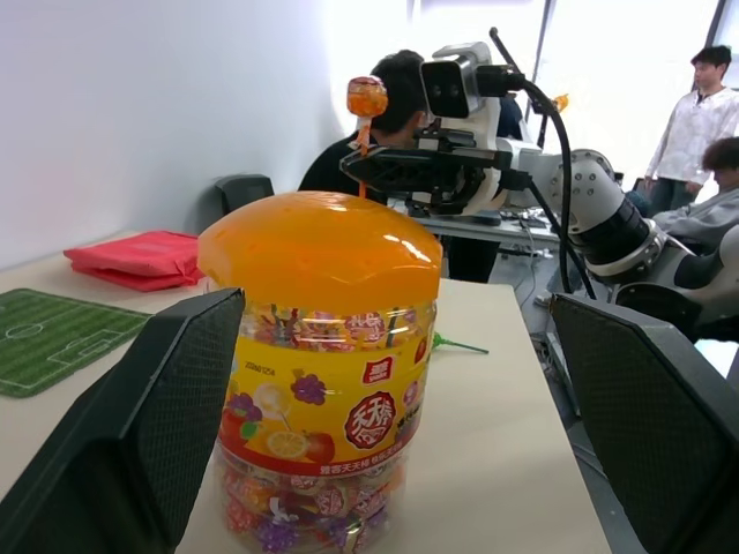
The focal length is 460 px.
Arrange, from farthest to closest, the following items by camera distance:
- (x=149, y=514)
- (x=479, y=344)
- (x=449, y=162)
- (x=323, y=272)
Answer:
(x=479, y=344) → (x=449, y=162) → (x=323, y=272) → (x=149, y=514)

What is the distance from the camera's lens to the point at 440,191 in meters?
0.318

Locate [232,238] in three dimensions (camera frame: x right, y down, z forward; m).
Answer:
(-0.066, -0.020, 0.221)

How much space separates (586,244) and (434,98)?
0.608 feet

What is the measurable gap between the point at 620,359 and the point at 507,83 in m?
0.281

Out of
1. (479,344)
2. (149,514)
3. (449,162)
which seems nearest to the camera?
(149,514)

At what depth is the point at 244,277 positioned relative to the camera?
0.209 meters

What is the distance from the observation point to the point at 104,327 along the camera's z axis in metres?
0.515

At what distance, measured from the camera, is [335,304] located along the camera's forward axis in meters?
0.206

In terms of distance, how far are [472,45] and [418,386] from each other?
239 millimetres

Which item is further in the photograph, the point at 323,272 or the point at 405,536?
the point at 405,536

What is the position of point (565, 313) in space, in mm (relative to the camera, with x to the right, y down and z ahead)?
(42, 7, 97)

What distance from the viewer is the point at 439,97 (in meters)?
0.324

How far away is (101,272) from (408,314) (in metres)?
0.592

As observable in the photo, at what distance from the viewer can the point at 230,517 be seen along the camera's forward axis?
275 mm

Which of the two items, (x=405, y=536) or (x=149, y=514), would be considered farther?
(x=405, y=536)

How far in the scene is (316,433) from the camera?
0.225 metres

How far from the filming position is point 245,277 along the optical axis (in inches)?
8.23

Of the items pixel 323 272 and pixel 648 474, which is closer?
pixel 648 474

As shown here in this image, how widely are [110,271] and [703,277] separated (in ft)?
2.347

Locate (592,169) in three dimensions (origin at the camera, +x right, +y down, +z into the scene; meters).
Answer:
(0.180, -0.089, 0.362)

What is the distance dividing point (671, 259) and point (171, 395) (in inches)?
17.12

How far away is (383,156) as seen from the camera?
310 mm
